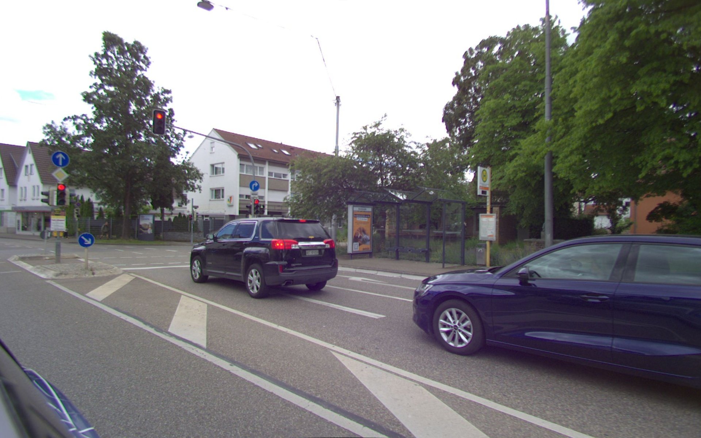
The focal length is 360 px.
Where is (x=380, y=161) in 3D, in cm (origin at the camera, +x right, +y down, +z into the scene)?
(154, -239, 1593)

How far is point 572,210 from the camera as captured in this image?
22.2 metres

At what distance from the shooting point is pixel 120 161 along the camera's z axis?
29.8 meters

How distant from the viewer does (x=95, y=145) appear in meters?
28.2

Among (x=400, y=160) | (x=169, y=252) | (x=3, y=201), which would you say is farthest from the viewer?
(x=3, y=201)

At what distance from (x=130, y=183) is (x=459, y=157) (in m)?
27.7

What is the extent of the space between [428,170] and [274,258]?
12.0m

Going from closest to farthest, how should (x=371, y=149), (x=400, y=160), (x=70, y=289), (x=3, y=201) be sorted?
1. (x=70, y=289)
2. (x=371, y=149)
3. (x=400, y=160)
4. (x=3, y=201)

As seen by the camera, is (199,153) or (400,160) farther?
(199,153)

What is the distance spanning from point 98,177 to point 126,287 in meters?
28.1

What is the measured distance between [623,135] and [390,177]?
9.03 metres

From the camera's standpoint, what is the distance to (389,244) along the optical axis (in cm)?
1968

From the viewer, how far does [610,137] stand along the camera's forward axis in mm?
11472

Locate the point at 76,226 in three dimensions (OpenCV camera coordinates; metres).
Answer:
(-28.28, 0.85, 38.30)

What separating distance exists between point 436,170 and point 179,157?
2622 centimetres

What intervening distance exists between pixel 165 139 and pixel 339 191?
24701 millimetres

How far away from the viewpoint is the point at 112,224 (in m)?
37.1

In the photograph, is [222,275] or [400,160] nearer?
[222,275]

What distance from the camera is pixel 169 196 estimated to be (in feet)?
122

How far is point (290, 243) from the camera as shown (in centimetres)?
728

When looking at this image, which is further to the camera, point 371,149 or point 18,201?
point 18,201

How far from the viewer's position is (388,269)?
1326 cm

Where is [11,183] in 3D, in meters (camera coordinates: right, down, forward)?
(-46.60, -4.65, 50.87)
